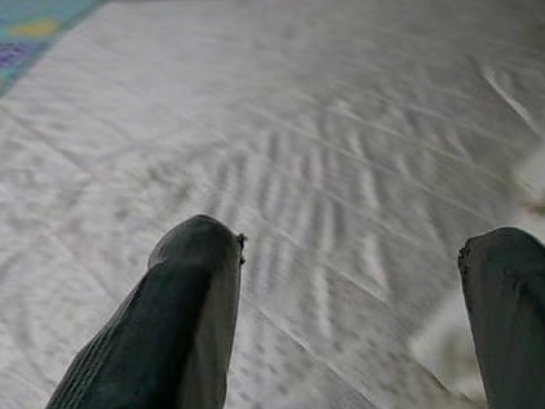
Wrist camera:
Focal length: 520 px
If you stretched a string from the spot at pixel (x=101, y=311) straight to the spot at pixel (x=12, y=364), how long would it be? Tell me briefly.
From the spot at pixel (x=101, y=311) to the spot at pixel (x=12, y=364) it is 3.6 in.
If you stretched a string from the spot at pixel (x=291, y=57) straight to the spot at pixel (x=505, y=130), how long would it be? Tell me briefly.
From the spot at pixel (x=291, y=57) to the spot at pixel (x=505, y=130) it is 18.0 in.
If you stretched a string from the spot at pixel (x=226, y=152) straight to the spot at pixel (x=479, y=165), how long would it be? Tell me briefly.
From the spot at pixel (x=226, y=152) to the spot at pixel (x=479, y=165) it is 14.2 in.
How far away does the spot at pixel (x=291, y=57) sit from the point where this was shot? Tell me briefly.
The distance between the lens and the spot at pixel (x=291, y=57) is 41.6 in.
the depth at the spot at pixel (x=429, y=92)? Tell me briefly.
In camera coordinates, the spot at pixel (x=429, y=92) has a depth of 35.4 in.
